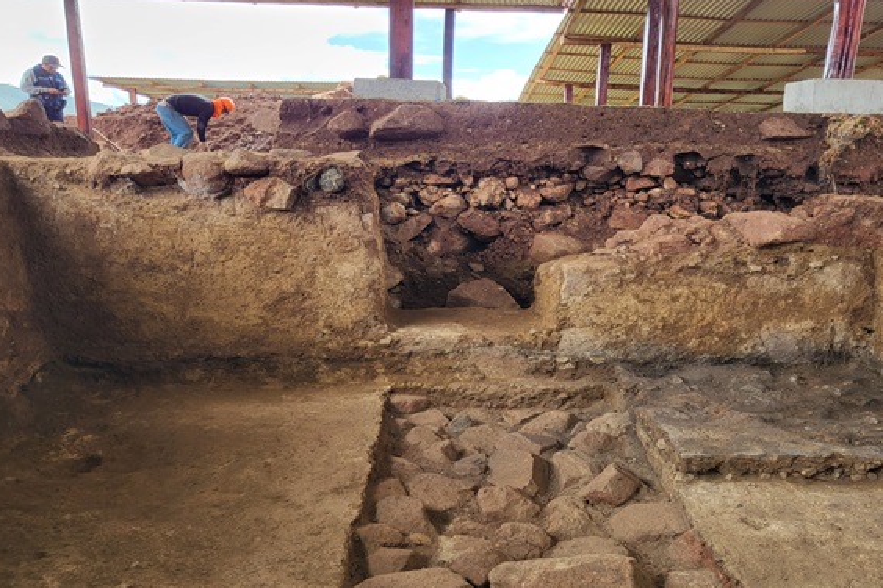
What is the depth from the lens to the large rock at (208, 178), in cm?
268.6
